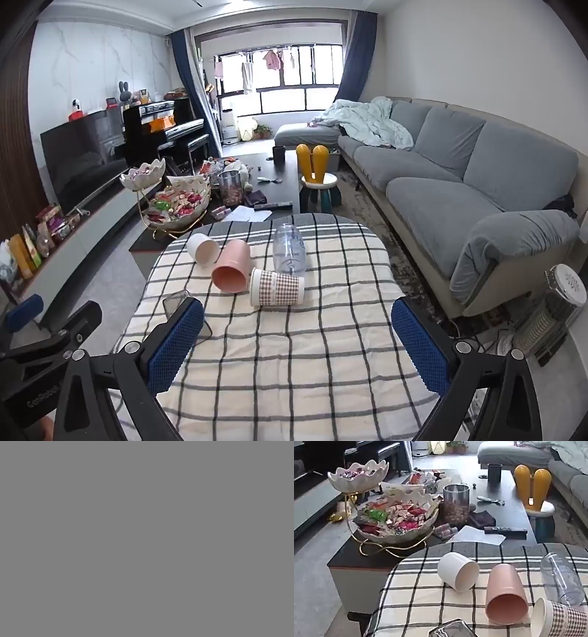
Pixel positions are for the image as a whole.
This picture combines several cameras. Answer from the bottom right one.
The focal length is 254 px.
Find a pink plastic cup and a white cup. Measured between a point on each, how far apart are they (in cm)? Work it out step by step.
Pink plastic cup: pixel (506, 595), depth ≈ 44.0 cm
White cup: pixel (458, 571), depth ≈ 47.4 cm
Difference in the image plane ≈ 9.4 cm
Depth difference = 47.4 - 44.0 = 3.4 cm
Distance = √(difference in the image plane² + depth difference²) = √(9.4² + 3.4²) = 10.0 cm
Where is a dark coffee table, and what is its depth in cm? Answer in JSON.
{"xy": [517, 505], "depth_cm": 114.5}
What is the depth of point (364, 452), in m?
2.45
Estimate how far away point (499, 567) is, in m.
0.48
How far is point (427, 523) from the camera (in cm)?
75.1
